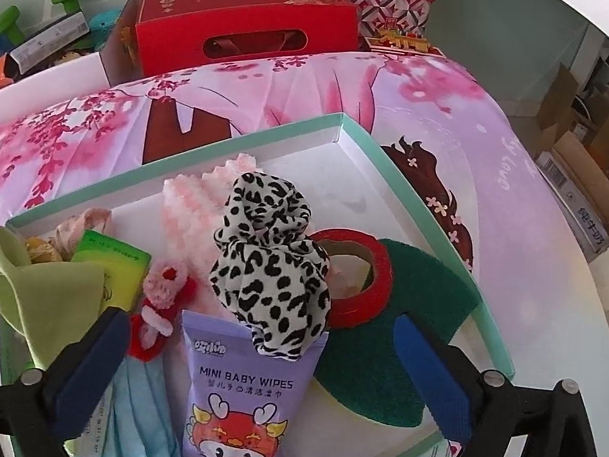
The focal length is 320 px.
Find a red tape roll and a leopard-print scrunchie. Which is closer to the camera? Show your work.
Red tape roll: pixel (357, 282), depth ~ 16.5 cm
Leopard-print scrunchie: pixel (269, 266), depth ~ 10.7 cm
Comparison: 10.7 < 16.5
Closer to the camera: leopard-print scrunchie
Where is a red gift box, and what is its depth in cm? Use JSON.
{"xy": [248, 19], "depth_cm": 38.4}
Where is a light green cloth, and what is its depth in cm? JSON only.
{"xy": [47, 292], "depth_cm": 12.2}
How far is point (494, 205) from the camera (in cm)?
22.1
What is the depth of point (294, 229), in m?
0.15
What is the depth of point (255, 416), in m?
0.12
